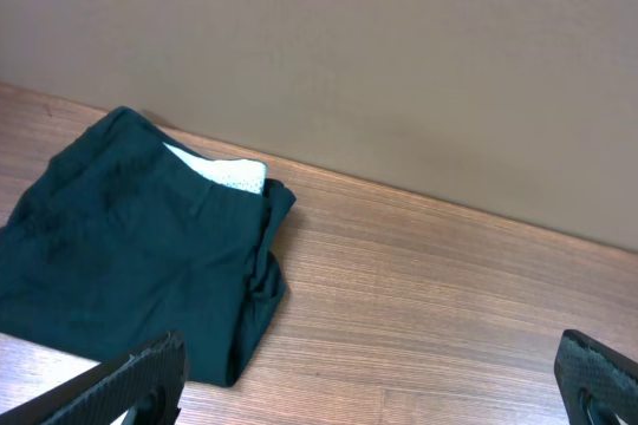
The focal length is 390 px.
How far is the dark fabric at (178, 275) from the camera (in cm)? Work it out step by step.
Physical size ≈ 29.2 cm
Edge pixels: (21, 199), (270, 320)
Apparent size = √((270 - 21)² + (320 - 199)²) = 277 px
Depth = focal length × physical size / apparent size = 390 × 29.2 / 277 = 41.1 cm
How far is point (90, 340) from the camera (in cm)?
36.3
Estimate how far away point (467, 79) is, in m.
0.389
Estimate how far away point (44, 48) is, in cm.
42.9
